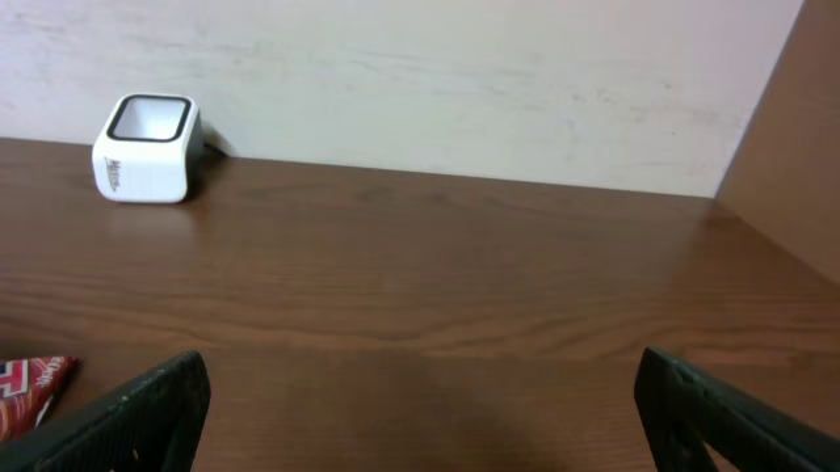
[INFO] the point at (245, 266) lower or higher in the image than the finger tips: higher
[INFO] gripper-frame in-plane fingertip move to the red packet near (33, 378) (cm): left 21.7 and down 10.2
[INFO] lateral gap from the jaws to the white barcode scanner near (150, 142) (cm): left 27.0
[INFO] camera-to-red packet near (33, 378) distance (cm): 23.9
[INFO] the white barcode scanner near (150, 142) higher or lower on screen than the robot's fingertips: higher
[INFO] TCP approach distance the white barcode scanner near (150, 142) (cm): 35.1
